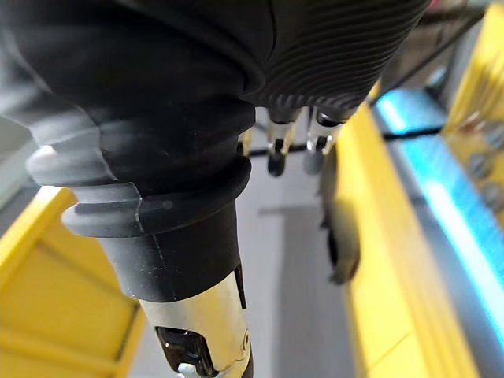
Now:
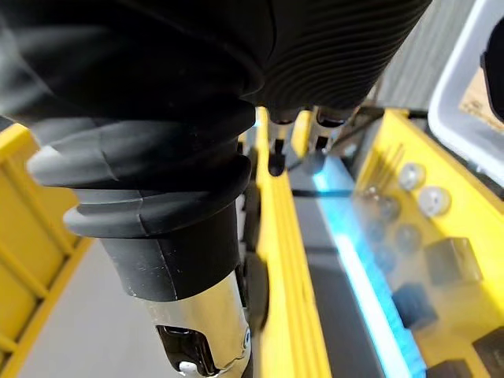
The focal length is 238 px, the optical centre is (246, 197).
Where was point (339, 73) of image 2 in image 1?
on the gripper
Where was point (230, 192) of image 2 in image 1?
on the gripper
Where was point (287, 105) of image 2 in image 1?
on the gripper
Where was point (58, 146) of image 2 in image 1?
on the gripper
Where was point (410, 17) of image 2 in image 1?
on the gripper
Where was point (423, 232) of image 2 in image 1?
out of view
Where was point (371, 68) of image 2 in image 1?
on the gripper
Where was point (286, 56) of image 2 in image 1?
on the gripper
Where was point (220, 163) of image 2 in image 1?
on the gripper
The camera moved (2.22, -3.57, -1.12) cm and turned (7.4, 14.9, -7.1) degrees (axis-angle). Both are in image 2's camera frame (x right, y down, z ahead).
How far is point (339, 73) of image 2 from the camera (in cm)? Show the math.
Same point in image 1: it moves with the camera, so can't triangulate
Depth by eye ~ 8.1 cm
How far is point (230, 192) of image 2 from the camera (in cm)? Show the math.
Same point in image 1: it moves with the camera, so can't triangulate
Depth by eye ~ 6.9 cm
